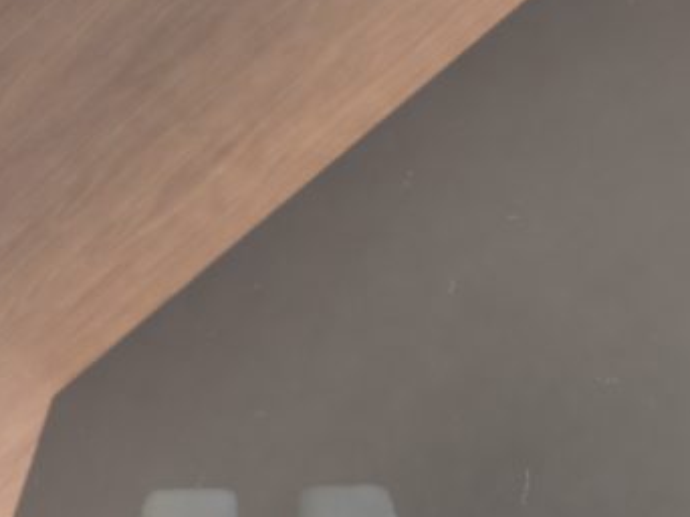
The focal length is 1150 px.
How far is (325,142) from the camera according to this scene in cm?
97.0

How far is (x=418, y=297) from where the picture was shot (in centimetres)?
66.4

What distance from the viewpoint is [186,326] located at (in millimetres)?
922

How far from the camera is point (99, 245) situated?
3.251 ft
